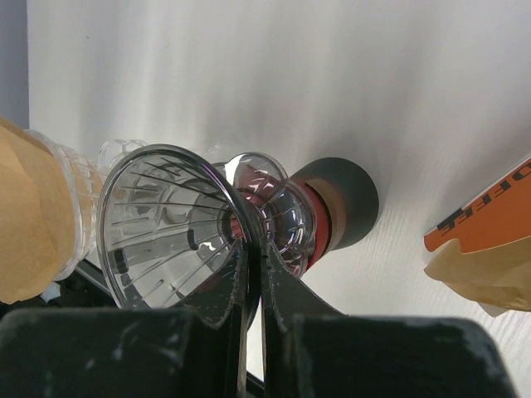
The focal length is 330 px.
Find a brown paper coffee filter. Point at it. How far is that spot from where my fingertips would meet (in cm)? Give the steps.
Where the fingertips would meet: pixel (257, 245), depth ≈ 14.9 cm
Brown paper coffee filter: pixel (37, 232), depth ≈ 17.8 cm
Ahead = object depth - fingertip depth = 17.8 - 14.9 = 2.9 cm
Right of the fingertips ≈ -12.2 cm
Down from the fingertips ≈ -0.3 cm
Distance = √(ahead² + right² + down²) = √(2.9² + (-12.2)² + (-0.3)²) = 12.5 cm
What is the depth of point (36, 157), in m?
0.18
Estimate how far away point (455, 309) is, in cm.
28.6
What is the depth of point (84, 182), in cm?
20.6
